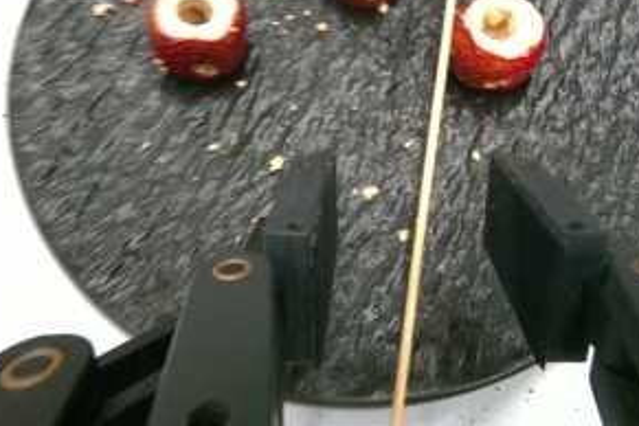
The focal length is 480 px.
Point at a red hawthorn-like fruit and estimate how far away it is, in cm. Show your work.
Position in the image: (499, 27)
Edge pixels: (453, 40), (545, 40)
Apparent span = 545 - 453 = 92 px
Physical span ~ 2.8 cm
Depth = focal length * physical span / apparent span = 480 * 2.8 / 92 = 14.6 cm
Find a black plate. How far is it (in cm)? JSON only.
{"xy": [148, 200], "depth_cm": 13.3}
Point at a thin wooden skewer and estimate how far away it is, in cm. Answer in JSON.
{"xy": [402, 374], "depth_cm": 11.4}
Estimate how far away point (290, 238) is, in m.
0.072
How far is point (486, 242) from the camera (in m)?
0.100
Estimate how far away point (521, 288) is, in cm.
8.4
